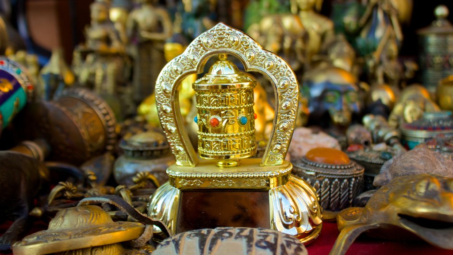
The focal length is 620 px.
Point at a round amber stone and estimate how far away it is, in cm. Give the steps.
Location: (327, 156)
Edge pixels: (306, 153), (350, 160)
Apparent size = sqrt((350 - 306)**2 + (160 - 153)**2) = 45 px
Physical size ~ 3.1 cm
Distance = focal length * physical size / apparent size = 620 * 3.1 / 45 = 42.7 cm
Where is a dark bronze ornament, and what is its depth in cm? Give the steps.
Location: (73, 125)
Edge pixels: (22, 120), (115, 131)
Apparent size = sqrt((115 - 22)**2 + (131 - 120)**2) = 94 px
Physical size ~ 8.0 cm
Distance = focal length * physical size / apparent size = 620 * 8.0 / 94 = 52.8 cm
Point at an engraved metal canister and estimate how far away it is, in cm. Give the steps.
Location: (225, 113)
Edge pixels: (222, 54), (228, 165)
Apparent size = sqrt((228 - 222)**2 + (165 - 54)**2) = 111 px
Physical size ~ 6.9 cm
Distance = focal length * physical size / apparent size = 620 * 6.9 / 111 = 38.5 cm
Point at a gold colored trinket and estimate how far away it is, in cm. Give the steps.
Location: (237, 143)
Edge pixels: (209, 30), (247, 226)
Apparent size = sqrt((247 - 209)**2 + (226 - 30)**2) = 200 px
Physical size ~ 12.3 cm
Distance = focal length * physical size / apparent size = 620 * 12.3 / 200 = 38.1 cm
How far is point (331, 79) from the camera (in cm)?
60.2
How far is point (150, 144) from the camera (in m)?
0.481
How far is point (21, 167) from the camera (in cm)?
43.5
